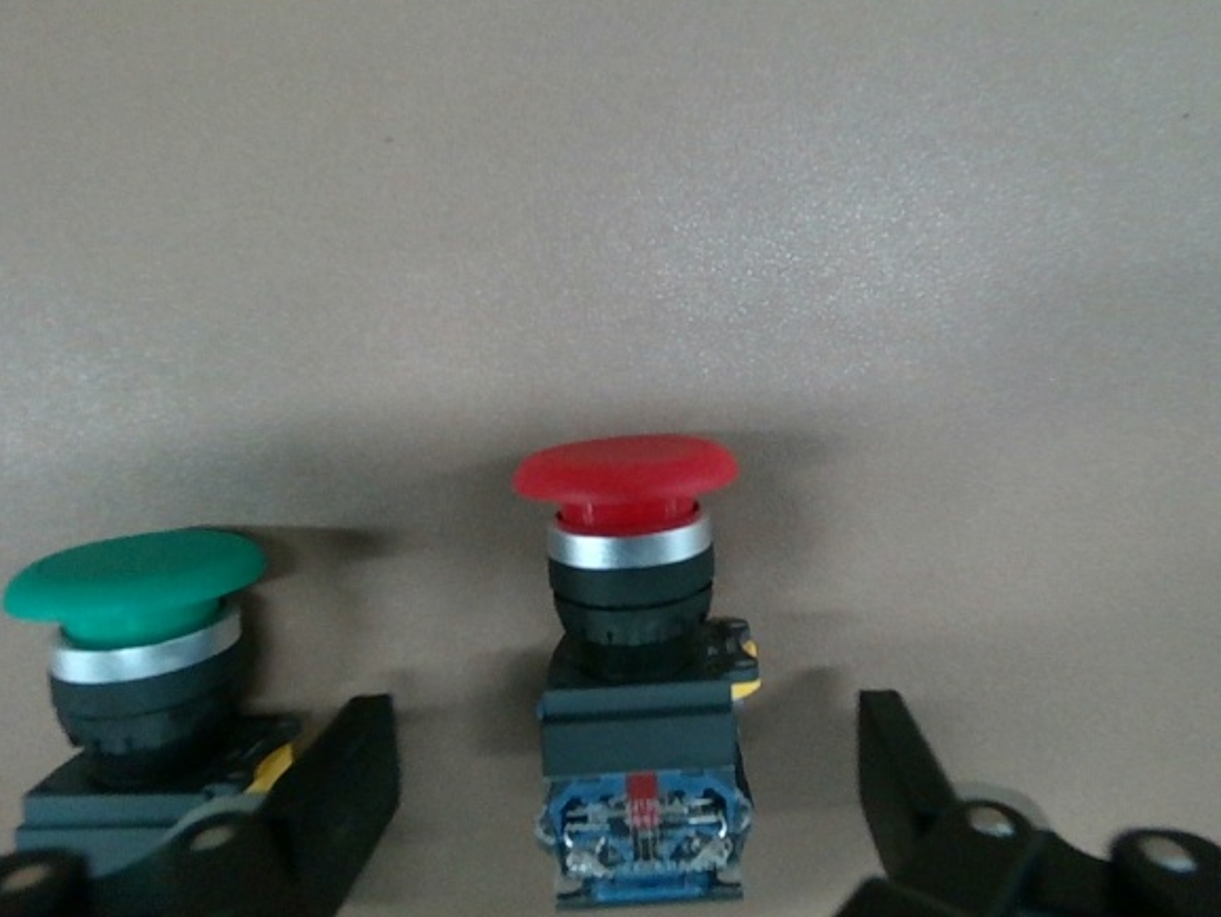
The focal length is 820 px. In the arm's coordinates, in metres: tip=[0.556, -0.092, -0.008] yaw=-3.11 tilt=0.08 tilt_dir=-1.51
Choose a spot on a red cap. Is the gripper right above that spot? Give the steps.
Red cap: pixel (630, 484)
Going straight down, the gripper lands at: (626, 710)
Error right in the image ≈ 0.004 m
Error up in the image ≈ 0.049 m
Image right, in the arm's axes = (cos(yaw), sin(yaw)) = (cos(-3.11), sin(-3.11)) = (-1.000, -0.032)
Image up, in the arm's axes = (-sin(yaw), cos(yaw)) = (0.032, -1.000)
Move = error right · image right + error up · image up = 0.004 · (-1.000, -0.032) + 0.049 · (0.032, -1.000) = (-0.002, -0.049) m
Goal = tip + move = (0.556, -0.092) + (-0.002, -0.049) = (0.554, -0.141) m
Length of the move = √((-0.002)² + (-0.049)²) = 0.049 m
Lined up (within 0.02 m)? 0.049 ≥ 0.02, so no
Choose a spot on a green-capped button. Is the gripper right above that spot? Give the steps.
Green-capped button: pixel (148, 588)
Going straight down, the gripper lands at: (626, 710)
Error right in the image ≈ -0.079 m
Error up in the image ≈ 0.032 m
Image right, in the arm's axes = (cos(yaw), sin(yaw)) = (cos(-3.11), sin(-3.11)) = (-1.000, -0.032)
Image up, in the arm's axes = (-sin(yaw), cos(yaw)) = (0.032, -1.000)
Move = error right · image right + error up · image up = -0.079 · (-1.000, -0.032) + 0.032 · (0.032, -1.000) = (0.080, -0.029) m
Goal = tip + move = (0.556, -0.092) + (0.080, -0.029) = (0.636, -0.121) m
Length of the move = √(0.080² + (-0.029)²) = 0.085 m
Lined up (within 0.02 m)? 0.085 ≥ 0.02, so no
